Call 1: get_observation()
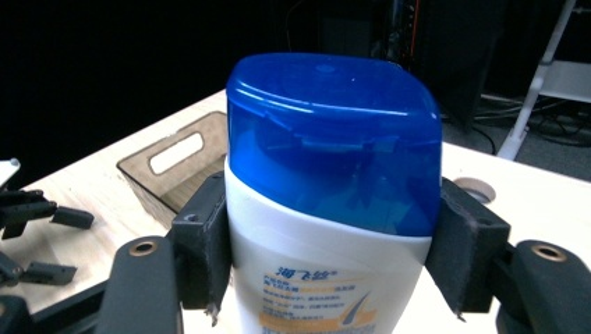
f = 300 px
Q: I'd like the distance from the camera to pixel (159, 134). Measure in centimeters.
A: 56
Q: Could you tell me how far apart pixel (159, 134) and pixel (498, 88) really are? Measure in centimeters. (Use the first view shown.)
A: 212
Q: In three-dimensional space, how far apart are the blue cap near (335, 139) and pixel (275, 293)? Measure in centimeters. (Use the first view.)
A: 4
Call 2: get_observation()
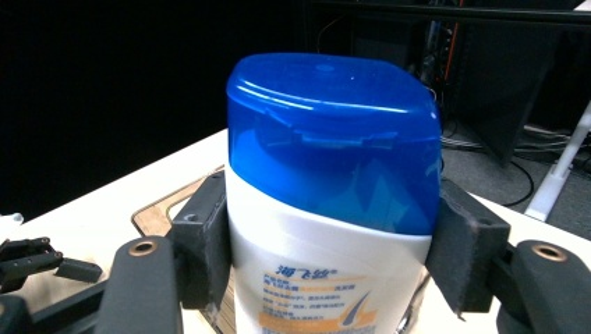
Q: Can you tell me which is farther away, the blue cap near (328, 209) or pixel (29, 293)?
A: pixel (29, 293)
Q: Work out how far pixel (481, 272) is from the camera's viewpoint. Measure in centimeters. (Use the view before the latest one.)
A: 7
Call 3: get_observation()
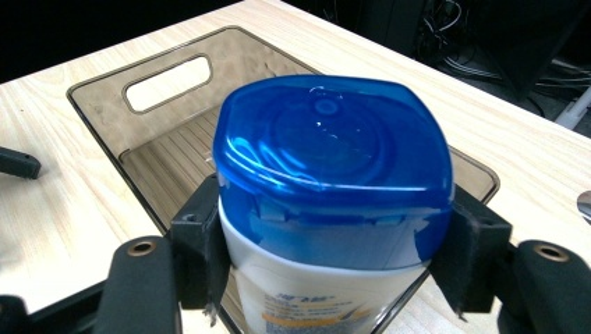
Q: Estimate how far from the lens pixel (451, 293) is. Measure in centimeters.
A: 8
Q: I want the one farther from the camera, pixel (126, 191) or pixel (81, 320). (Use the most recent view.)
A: pixel (126, 191)
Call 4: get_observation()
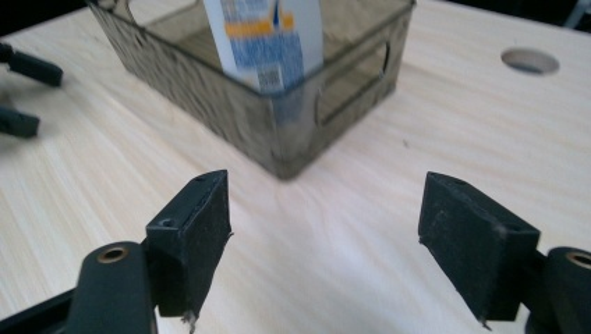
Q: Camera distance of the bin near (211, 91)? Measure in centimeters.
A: 20
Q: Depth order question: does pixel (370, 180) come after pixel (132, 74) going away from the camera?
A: no
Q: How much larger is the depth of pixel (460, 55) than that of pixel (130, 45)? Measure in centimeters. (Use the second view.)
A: 90
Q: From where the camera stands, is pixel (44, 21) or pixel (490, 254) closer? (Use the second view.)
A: pixel (490, 254)
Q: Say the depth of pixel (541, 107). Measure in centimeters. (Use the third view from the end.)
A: 178
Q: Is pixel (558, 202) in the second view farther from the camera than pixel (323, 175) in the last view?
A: yes
